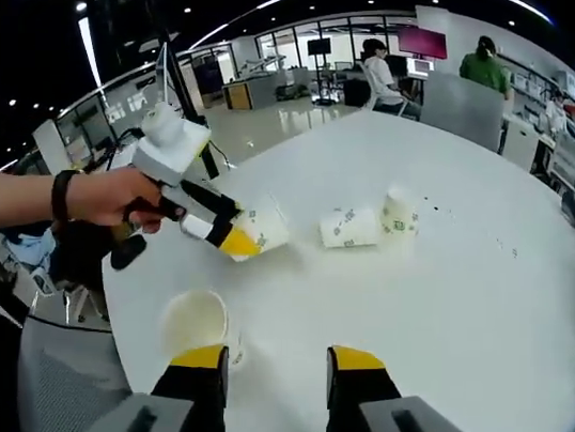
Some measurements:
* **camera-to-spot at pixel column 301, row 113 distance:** 373.5 centimeters
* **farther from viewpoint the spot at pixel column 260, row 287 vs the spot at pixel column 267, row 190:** The spot at pixel column 267, row 190
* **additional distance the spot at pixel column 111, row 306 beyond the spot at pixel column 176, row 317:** 11.5 centimeters
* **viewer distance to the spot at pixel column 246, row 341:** 24.4 centimeters
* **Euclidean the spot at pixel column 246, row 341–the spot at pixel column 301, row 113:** 403.4 centimeters
